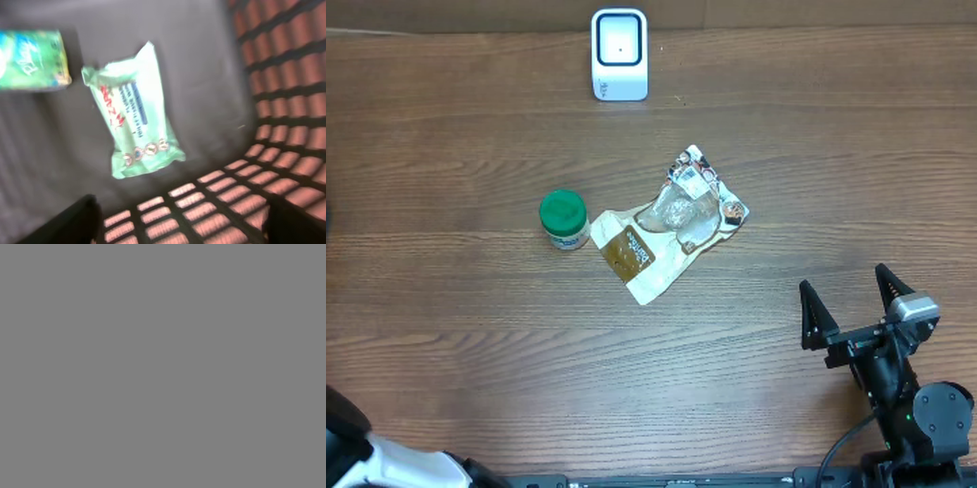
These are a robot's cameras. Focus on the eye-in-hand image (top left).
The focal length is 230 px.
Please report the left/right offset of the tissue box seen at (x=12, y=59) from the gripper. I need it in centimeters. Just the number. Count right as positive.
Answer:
-13.1
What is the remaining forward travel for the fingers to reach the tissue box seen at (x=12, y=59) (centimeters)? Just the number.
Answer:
12.1
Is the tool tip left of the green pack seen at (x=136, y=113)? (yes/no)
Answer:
No.
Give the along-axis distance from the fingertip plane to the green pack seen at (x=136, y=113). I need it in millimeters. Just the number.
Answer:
159
